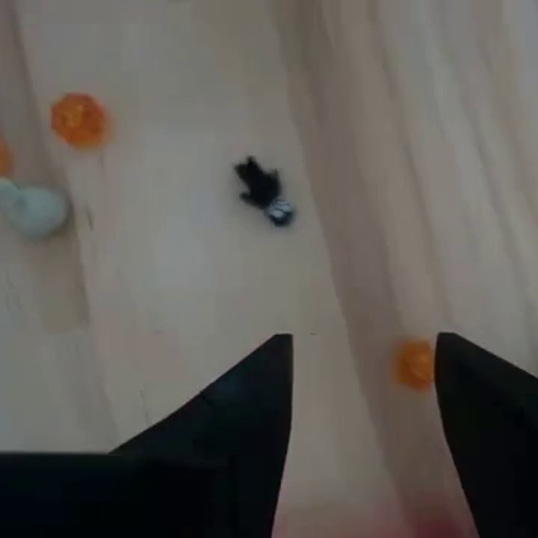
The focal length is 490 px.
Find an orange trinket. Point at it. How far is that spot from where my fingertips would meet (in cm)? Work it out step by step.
Where the fingertips would meet: pixel (358, 355), depth ≈ 10.9 cm
Orange trinket: pixel (413, 363), depth ≈ 23.3 cm
Forward = object depth - fingertip depth = 23.3 - 10.9 = 12.4 cm
Right of the fingertips ≈ 3.8 cm
Down from the fingertips ≈ 2.5 cm
Total distance = √(forward² + right² + down²) = √(12.4² + 3.8² + 2.5²) = 13.2 cm
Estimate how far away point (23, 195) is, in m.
0.214
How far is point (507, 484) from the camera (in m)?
0.074
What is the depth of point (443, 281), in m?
0.238
